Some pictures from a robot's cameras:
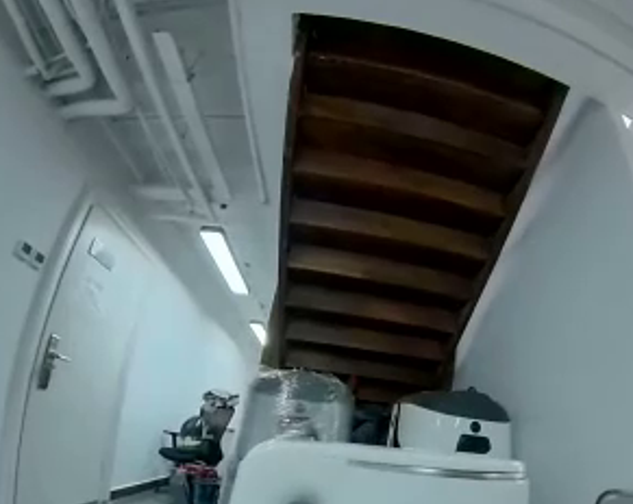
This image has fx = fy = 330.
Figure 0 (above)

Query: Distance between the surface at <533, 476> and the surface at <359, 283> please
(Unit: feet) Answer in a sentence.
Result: The distance of the surface at <533, 476> from the surface at <359, 283> is about 5.1 feet.
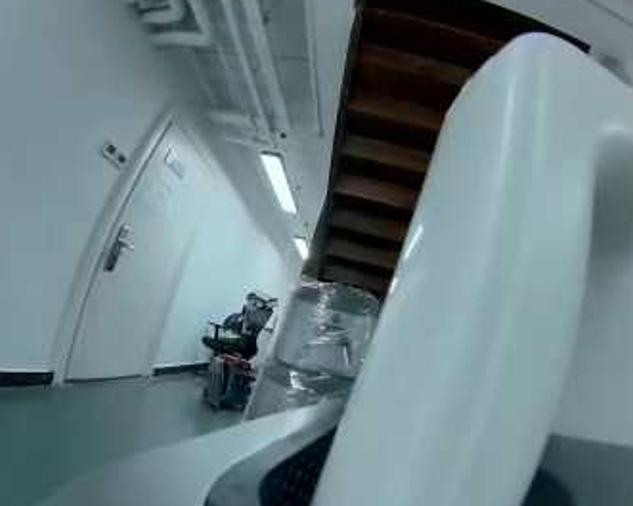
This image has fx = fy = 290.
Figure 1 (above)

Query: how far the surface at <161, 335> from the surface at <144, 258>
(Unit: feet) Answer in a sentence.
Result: Measured in 3D, the distance from the surface at <161, 335> to the surface at <144, 258> is 2.8 feet.
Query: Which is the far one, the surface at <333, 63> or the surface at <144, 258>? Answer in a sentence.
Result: Of the surface at <333, 63> and the surface at <144, 258>, the more distant from the viewpoint is the surface at <144, 258>.
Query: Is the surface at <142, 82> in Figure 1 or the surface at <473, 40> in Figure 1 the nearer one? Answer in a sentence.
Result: In the depth comparison of the surface at <142, 82> in Figure 1 and the surface at <473, 40> in Figure 1, the closer one is the surface at <473, 40> in Figure 1.
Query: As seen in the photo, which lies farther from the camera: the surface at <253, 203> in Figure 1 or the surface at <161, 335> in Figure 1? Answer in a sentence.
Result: Of the surface at <253, 203> in Figure 1 and the surface at <161, 335> in Figure 1, the camera is farther from the surface at <253, 203> in Figure 1.
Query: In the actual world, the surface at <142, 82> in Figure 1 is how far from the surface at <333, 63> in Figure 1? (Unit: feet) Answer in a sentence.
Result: The surface at <142, 82> in Figure 1 and the surface at <333, 63> in Figure 1 sit about 4.4 feet from each other.
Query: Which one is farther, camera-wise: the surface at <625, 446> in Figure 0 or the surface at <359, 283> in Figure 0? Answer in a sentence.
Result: Between the surface at <625, 446> in Figure 0 and the surface at <359, 283> in Figure 0, the more distant from the lens is the surface at <359, 283> in Figure 0.
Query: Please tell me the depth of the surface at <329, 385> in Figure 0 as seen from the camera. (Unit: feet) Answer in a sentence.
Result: Seen from the camera, the surface at <329, 385> in Figure 0 lies at a depth of 4.6 feet.
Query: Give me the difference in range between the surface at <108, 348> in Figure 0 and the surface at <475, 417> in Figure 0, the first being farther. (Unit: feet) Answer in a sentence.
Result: From the camera, the surface at <108, 348> in Figure 0 is more distant than the surface at <475, 417> in Figure 0 by 4.2 feet.
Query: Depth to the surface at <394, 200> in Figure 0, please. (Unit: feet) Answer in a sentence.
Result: The estimated depth of the surface at <394, 200> in Figure 0 from the camera is 6.2 feet.
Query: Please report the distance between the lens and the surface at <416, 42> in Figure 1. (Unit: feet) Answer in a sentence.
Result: The distance between the lens and the surface at <416, 42> in Figure 1 is 4.4 feet.
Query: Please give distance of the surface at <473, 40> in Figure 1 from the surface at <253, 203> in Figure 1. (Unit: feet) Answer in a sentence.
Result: The surface at <253, 203> in Figure 1 lies at a distance from the surface at <473, 40> in Figure 1 of about 11.1 feet.
